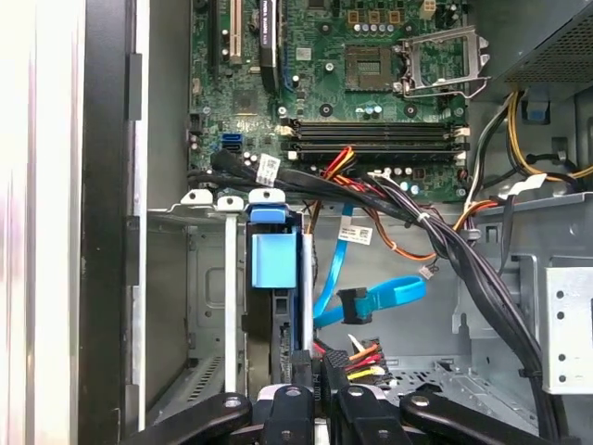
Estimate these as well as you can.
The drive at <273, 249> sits 179 millimeters from the camera.
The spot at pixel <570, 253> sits 205 millimeters from the camera.
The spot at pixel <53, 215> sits 338 millimeters from the camera.
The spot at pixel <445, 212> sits 331 millimeters from the camera.
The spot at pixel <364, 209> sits 281 millimeters from the camera.
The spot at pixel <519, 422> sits 224 millimeters from the camera.
